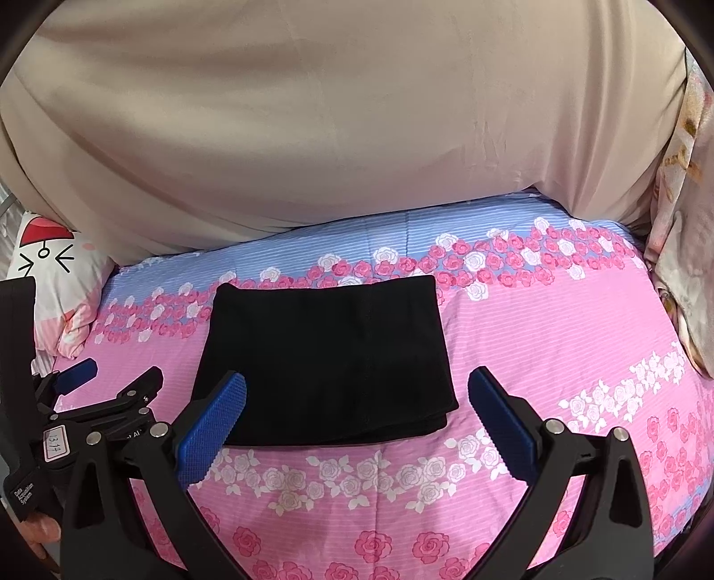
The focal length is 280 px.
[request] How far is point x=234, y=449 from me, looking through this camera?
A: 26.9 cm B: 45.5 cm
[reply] A: 26.9 cm
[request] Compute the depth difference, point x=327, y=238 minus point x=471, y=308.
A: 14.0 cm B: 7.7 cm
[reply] A: 14.0 cm
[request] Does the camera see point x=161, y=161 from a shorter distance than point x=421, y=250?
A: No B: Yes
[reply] B: Yes
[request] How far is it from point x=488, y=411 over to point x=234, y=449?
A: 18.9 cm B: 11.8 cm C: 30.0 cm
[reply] C: 30.0 cm
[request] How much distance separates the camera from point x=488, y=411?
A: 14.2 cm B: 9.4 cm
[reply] B: 9.4 cm
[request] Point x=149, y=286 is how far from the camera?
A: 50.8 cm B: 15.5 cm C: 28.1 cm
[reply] A: 50.8 cm
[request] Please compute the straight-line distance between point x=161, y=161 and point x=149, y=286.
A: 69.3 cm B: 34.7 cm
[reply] B: 34.7 cm
